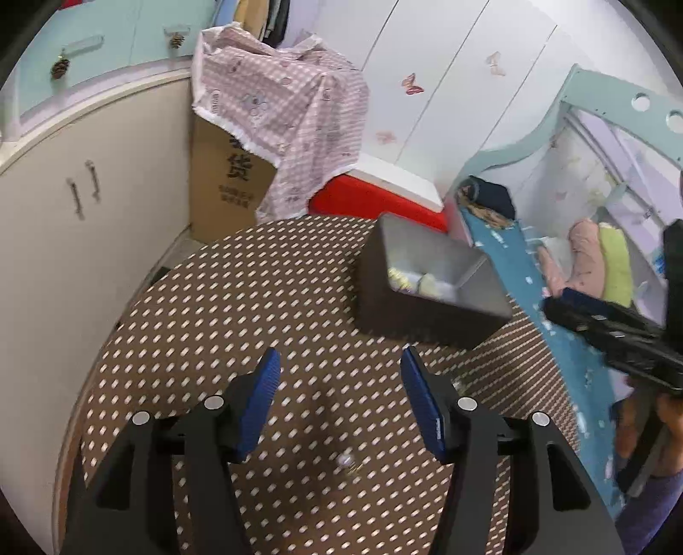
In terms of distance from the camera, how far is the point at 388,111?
3.971 feet

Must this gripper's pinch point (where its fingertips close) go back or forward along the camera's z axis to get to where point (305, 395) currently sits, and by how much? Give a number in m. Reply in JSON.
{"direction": "forward", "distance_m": 0.052}

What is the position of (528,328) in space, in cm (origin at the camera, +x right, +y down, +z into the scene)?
(29.1, 6.6, 33.7)

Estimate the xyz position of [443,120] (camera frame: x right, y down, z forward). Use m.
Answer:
(0.564, -0.929, 1.187)

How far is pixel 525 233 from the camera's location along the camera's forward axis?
1441 millimetres

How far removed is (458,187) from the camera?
1.385m

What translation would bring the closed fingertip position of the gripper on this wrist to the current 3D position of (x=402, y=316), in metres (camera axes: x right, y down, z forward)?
(0.049, -0.010, 0.080)

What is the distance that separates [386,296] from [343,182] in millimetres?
1147

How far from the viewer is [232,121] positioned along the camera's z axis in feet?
2.160

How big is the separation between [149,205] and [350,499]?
0.968 metres

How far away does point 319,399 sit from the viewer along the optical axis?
184mm

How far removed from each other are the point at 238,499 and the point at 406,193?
1.350 metres

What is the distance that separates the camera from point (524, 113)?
1.001 meters

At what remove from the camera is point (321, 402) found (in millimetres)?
183

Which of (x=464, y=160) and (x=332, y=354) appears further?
(x=464, y=160)

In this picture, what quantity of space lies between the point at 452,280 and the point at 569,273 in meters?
1.334

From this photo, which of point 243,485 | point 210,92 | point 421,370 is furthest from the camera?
point 210,92

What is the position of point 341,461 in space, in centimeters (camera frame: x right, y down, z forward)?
(-0.1, 12.4, 15.8)

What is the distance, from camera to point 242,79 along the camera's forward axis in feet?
1.861

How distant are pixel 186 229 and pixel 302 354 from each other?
1141mm

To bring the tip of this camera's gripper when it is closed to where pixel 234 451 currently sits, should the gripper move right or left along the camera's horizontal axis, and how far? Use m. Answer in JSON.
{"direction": "left", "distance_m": 0.030}

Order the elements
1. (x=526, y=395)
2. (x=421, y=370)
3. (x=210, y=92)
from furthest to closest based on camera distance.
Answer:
(x=210, y=92) > (x=526, y=395) > (x=421, y=370)

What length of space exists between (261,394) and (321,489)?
11.3 centimetres

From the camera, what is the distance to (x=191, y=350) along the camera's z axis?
6.72 inches

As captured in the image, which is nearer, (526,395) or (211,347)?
(211,347)

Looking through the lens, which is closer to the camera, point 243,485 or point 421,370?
point 421,370

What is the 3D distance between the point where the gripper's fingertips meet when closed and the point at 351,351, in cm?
9.2
